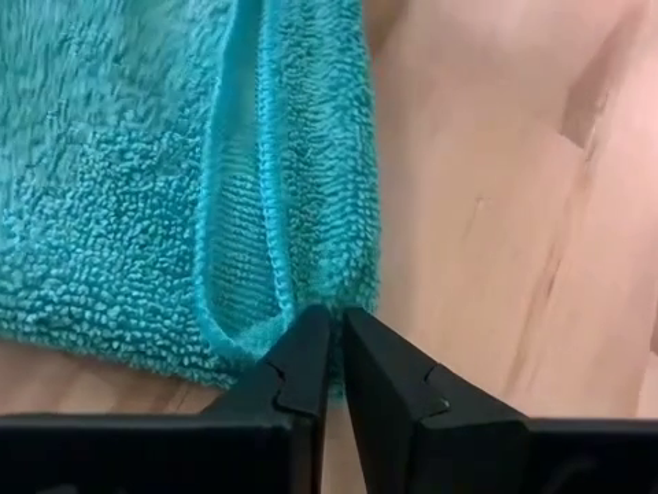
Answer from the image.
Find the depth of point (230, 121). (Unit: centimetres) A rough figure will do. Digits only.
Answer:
12
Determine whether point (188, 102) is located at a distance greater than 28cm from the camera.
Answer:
No
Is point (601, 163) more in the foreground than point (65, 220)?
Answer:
No
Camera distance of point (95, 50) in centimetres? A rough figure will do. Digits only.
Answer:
11
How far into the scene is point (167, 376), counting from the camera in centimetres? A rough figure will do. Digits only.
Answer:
10
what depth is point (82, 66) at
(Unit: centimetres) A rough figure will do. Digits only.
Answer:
11
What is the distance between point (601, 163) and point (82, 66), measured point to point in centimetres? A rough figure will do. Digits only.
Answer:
16
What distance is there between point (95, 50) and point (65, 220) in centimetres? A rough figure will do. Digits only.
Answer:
4
